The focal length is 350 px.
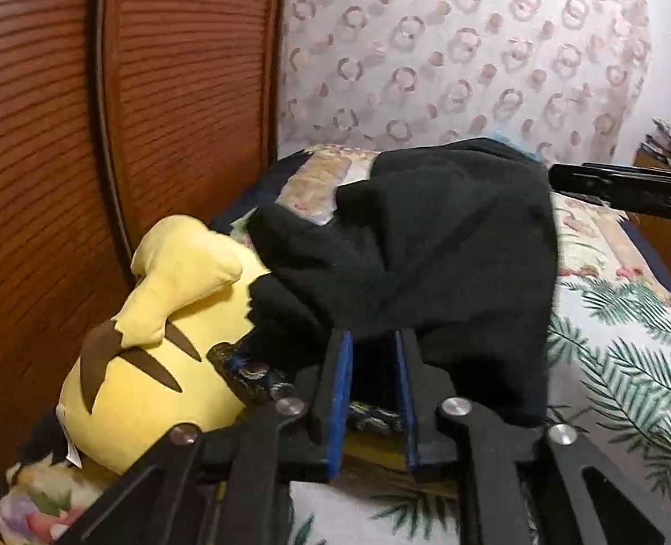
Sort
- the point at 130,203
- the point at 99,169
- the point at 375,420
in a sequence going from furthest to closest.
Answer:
the point at 130,203 > the point at 99,169 > the point at 375,420

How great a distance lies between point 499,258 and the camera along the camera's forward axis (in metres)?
0.17

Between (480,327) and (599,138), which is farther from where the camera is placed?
(599,138)

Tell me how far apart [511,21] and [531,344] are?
81.27 inches

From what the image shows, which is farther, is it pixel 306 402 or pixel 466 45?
pixel 466 45

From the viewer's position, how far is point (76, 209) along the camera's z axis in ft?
1.60

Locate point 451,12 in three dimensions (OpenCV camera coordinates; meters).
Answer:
(0.599, -1.422, 1.443)

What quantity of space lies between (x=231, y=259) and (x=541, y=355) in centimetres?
37.2

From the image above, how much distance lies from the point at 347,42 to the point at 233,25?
119.7cm

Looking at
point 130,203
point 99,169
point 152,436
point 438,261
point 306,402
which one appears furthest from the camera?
point 130,203

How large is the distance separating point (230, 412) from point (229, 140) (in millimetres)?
798

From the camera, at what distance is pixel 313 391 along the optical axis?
0.09 meters

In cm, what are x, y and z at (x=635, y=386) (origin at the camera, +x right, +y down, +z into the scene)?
(25.4, 10.7, 20.8)

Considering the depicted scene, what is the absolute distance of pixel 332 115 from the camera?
1.96 meters

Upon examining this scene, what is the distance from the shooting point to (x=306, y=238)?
166 mm

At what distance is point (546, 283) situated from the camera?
15.9cm

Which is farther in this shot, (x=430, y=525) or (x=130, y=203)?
(x=130, y=203)

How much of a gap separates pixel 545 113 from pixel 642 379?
6.486ft

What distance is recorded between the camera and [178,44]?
1.889 feet

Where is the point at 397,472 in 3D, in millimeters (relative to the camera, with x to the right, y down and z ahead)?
(29, 105, 159)

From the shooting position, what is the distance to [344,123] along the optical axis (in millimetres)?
1974

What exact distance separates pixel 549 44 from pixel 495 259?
2.07 meters

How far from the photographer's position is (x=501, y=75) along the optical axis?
5.188ft
